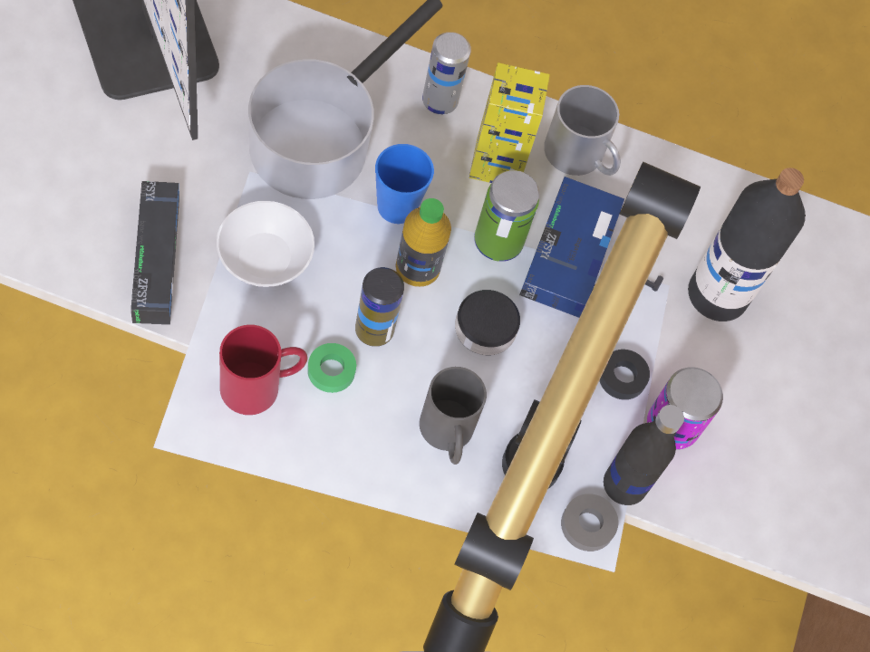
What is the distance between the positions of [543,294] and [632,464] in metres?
0.305

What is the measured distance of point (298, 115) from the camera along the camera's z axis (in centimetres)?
218.7

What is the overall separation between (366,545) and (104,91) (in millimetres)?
883

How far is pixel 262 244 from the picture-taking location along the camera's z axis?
2091 mm

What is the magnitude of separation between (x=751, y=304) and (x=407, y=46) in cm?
62.6

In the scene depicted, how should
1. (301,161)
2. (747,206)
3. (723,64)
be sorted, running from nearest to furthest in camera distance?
(747,206), (301,161), (723,64)

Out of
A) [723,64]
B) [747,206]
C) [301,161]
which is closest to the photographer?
[747,206]

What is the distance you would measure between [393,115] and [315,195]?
0.182 m

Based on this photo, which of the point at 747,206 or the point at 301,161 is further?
the point at 301,161

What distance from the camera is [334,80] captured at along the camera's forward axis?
214.9 centimetres

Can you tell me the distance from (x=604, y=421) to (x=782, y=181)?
40.1cm

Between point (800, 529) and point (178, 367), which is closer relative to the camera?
point (800, 529)

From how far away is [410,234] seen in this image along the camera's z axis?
1.997 m

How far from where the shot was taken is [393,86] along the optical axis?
7.329 feet

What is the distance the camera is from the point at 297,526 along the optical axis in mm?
2577

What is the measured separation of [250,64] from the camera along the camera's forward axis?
2.220 metres

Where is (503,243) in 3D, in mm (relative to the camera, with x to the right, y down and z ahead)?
(92, -112, 2076)

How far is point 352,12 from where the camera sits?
3.046 metres

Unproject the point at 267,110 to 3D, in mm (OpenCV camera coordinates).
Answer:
(-237, -305, 2180)

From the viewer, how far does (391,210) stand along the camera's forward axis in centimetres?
209.7

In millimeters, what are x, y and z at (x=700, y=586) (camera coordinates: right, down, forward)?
(450, 443, 2618)

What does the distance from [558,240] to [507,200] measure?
133 mm
